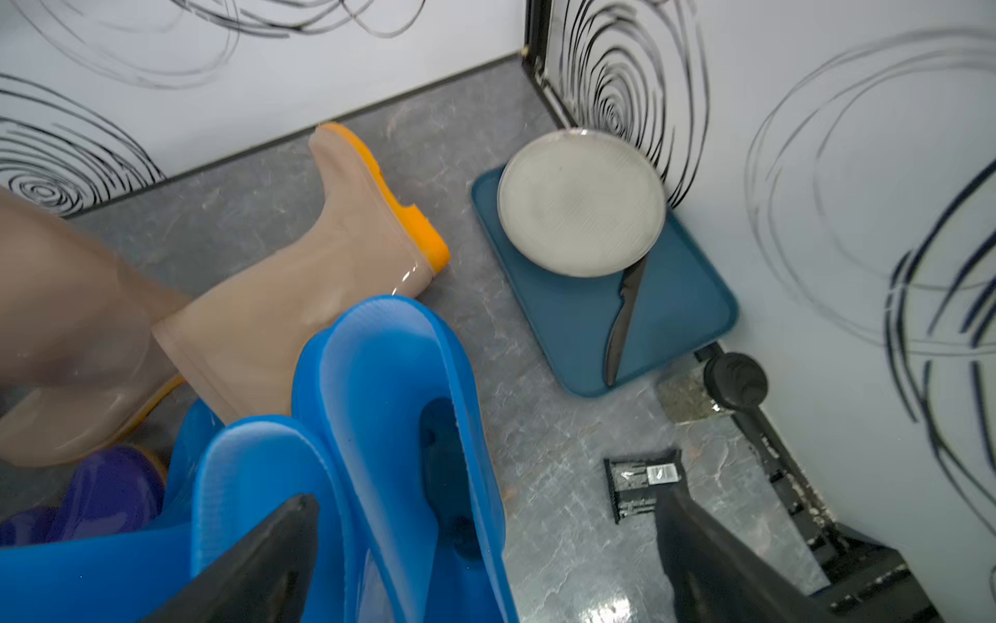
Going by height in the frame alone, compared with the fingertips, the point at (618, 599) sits lower.
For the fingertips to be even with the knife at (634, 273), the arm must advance 33.1 cm.
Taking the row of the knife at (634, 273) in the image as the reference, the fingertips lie below it.
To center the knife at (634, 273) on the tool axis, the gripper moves 17.4 cm right and 6.2 cm down.
